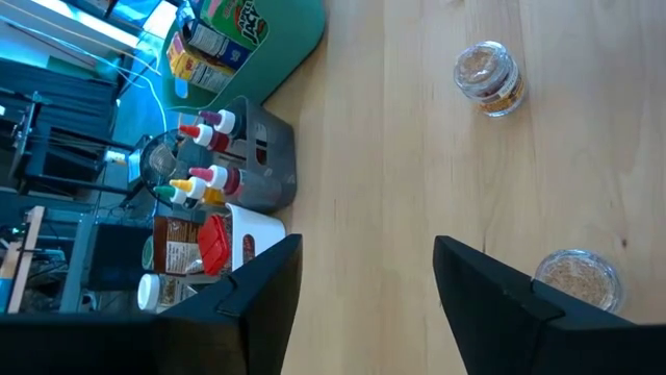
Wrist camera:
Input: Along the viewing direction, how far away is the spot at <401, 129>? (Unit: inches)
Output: Its depth is about 13.7 in.
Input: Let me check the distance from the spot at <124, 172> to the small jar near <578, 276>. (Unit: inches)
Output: Just about 156.9 in.
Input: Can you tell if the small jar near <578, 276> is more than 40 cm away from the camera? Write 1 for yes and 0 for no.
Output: 0
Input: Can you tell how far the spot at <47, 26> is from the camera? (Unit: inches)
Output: Looks like 143.3 in.
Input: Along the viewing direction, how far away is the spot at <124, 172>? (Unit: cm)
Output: Looks like 342.5 cm.
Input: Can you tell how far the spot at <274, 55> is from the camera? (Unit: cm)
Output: It's roughly 45.4 cm from the lens.
